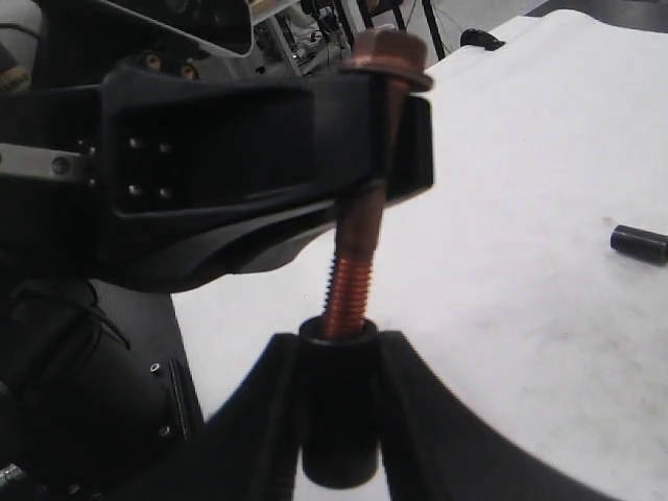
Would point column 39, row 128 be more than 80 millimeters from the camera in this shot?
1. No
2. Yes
2
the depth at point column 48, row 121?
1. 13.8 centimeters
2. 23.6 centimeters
1
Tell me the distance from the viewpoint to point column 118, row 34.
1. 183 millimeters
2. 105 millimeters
1
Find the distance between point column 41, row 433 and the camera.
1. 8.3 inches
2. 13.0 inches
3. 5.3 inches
2
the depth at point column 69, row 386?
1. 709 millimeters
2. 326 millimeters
2
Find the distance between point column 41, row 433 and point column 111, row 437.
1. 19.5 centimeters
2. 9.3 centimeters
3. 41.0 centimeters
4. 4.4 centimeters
4
